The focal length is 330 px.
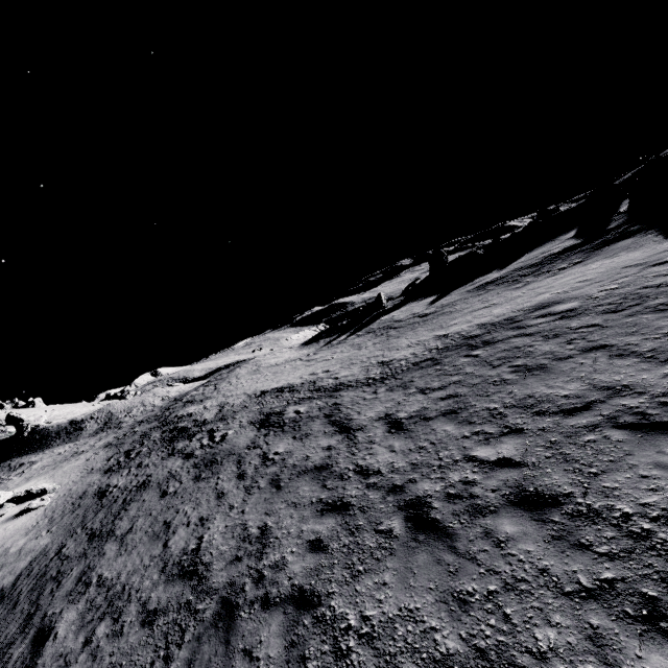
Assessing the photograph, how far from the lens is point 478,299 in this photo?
25172mm

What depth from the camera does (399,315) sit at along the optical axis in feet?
120

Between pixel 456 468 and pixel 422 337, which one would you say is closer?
pixel 456 468

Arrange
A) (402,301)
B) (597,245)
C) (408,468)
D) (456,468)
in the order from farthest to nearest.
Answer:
1. (402,301)
2. (597,245)
3. (408,468)
4. (456,468)

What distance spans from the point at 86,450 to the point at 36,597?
24425 millimetres

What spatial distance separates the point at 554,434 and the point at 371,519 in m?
4.00

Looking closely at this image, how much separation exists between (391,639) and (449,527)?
73.8 inches

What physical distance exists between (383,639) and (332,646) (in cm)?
80

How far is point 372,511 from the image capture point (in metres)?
6.99

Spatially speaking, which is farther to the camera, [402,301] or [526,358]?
[402,301]

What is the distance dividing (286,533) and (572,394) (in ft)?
23.7

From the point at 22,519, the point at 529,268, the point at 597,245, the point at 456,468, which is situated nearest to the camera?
the point at 456,468

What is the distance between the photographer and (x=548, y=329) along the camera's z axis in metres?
11.9

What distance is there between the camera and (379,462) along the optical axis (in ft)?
28.2

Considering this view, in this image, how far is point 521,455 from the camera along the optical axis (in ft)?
21.1

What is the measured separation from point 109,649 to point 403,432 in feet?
26.7

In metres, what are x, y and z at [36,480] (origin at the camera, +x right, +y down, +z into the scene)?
(-20.91, 10.29, 23.44)

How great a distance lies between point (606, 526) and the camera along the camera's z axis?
4.41 m

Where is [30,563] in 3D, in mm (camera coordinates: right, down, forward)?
(-11787, 8906, 12984)

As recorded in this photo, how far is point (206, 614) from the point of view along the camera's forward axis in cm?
658

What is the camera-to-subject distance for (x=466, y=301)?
2678 cm

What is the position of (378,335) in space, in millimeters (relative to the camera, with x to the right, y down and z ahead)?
(3970, 140, 29891)

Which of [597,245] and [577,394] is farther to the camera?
[597,245]
